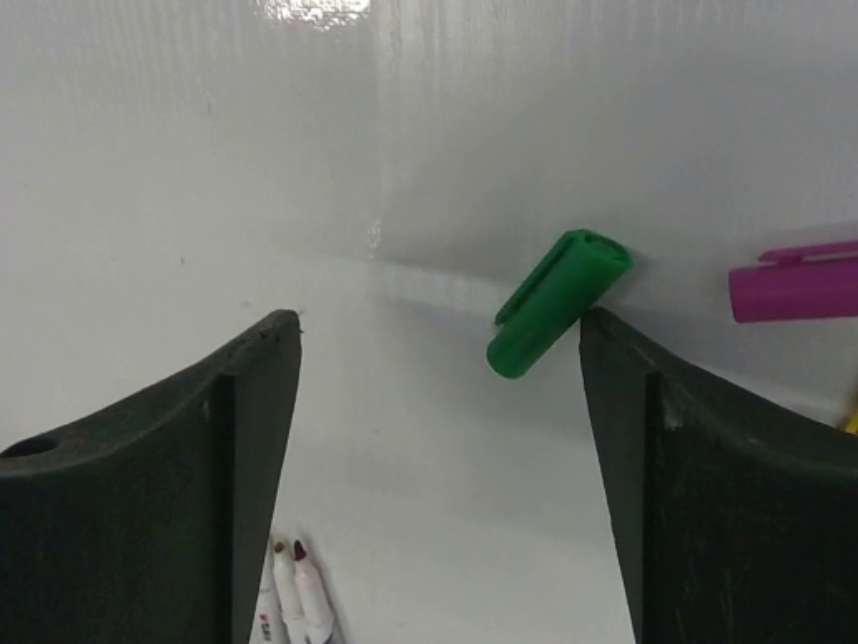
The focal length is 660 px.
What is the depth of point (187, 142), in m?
0.171
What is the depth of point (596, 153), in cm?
13.4
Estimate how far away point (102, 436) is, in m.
0.078
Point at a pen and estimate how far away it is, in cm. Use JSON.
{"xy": [280, 553], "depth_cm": 22.5}
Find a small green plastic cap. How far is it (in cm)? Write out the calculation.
Location: (584, 262)
Endpoints: (527, 277), (573, 323)
Size in the image = sqrt((573 - 527)^2 + (323 - 277)^2) = 65 px
True size: about 1.4 cm
Depth = focal length * true size / size in the image = 660 * 1.4 / 65 = 14.2 cm
